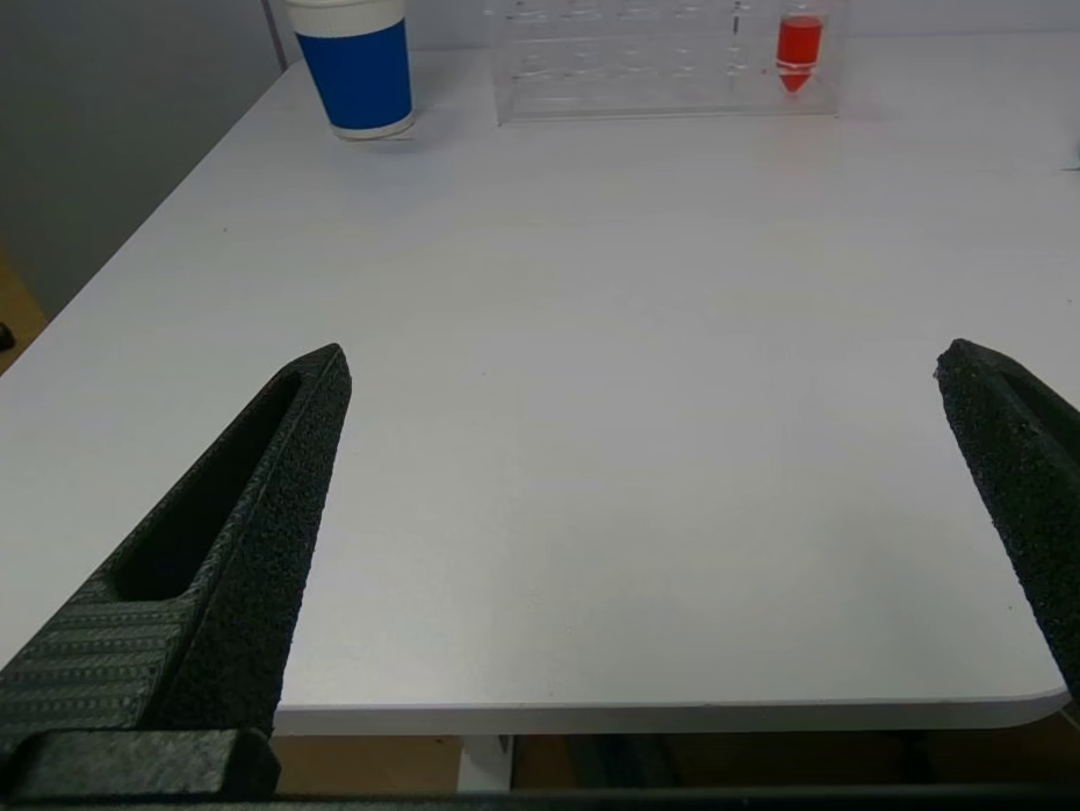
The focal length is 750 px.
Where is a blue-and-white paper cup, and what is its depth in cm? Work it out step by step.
Pixel: (346, 22)
Opposite edges: (305, 59), (407, 51)
Size in the image = √((407 - 305)² + (59 - 51)²) = 102 px
Actual size ≈ 6.6 cm
Distance from the camera = focal length × actual size / size in the image = 750 × 6.6 / 102 = 48.5 cm
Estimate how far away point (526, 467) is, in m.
0.282
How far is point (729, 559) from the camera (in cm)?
24.7
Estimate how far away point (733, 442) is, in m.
0.286
